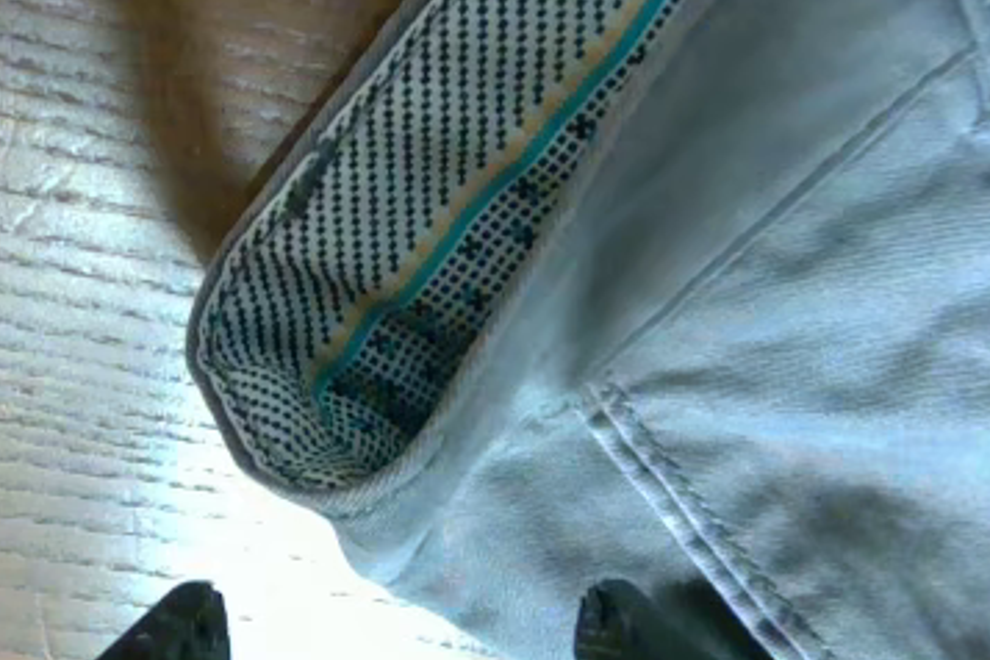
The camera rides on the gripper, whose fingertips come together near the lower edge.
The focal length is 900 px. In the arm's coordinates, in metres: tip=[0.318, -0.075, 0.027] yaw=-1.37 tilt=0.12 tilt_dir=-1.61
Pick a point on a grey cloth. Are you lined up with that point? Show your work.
Grey cloth: pixel (863, 395)
Spot straight below the gripper: (372, 453)
Gap right in the picture ≈ 0.072 m
Gap up in the picture ≈ 0.004 m
Picture right, in the arm's axes = (cos(yaw), sin(yaw)) = (cos(-1.37), sin(-1.37)) = (0.199, -0.980)
Picture up, in the arm's axes = (-sin(yaw), cos(yaw)) = (0.980, 0.199)
Move = gap right · picture right + gap up · picture up = 0.072 · (0.199, -0.980) + 0.004 · (0.980, 0.199) = (0.018, -0.070) m
Target = tip + move = (0.318, -0.075) + (0.018, -0.070) = (0.336, -0.145) m
Distance to move = √(0.018² + (-0.070)²) = 0.072 m
Lined up (within 0.02 m)? 0.072 ≥ 0.02, so no
